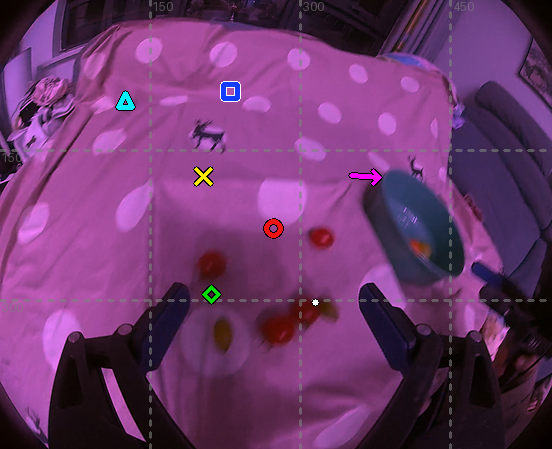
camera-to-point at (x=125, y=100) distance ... 32 cm
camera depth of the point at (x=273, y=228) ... 27 cm
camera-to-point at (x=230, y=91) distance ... 44 cm
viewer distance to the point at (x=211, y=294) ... 20 cm
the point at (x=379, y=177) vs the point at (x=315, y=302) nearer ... The point at (x=315, y=302)
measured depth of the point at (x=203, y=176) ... 25 cm
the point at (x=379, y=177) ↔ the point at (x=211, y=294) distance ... 41 cm
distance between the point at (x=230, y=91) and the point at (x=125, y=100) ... 26 cm
